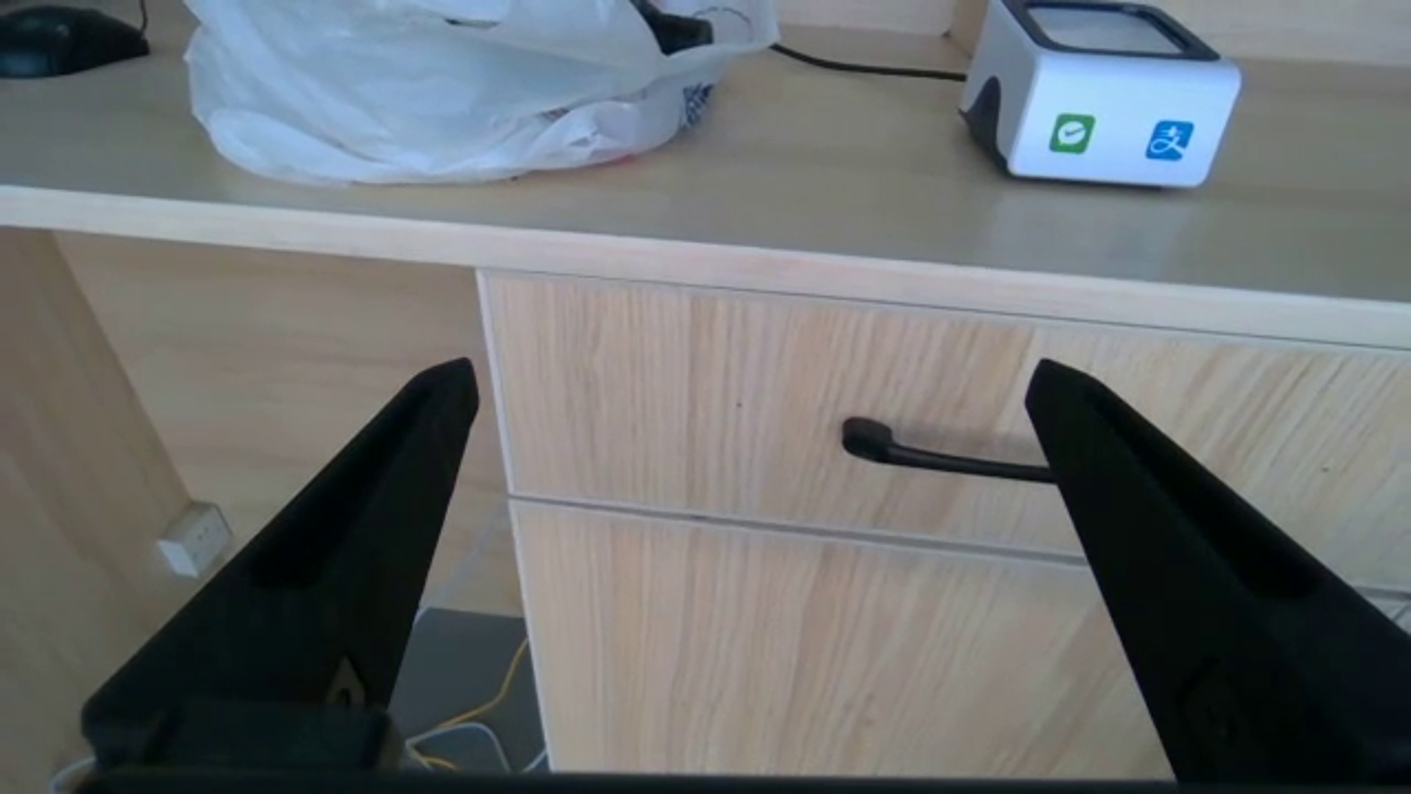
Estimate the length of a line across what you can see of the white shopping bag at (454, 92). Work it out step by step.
Physical size ~ 24.0 cm
Edges: (190, 92), (711, 92)
Size in pixels = 711 - 190 = 521 px
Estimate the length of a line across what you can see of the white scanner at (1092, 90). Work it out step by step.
Physical size ~ 12.9 cm
Edges: (965, 82), (1236, 101)
Size in pixels = sqrt((1236 - 965)**2 + (101 - 82)**2) = 272 px
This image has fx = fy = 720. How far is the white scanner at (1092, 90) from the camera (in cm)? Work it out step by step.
Distance = focal length * physical size / size in pixels = 720 * 12.9 / 272 = 34.1 cm
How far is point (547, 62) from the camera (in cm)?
29.1
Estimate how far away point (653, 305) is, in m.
0.301
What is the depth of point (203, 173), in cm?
31.8
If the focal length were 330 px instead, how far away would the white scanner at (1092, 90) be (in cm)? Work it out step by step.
Distance = focal length * physical size / size in pixels = 330 * 12.9 / 272 = 15.7 cm
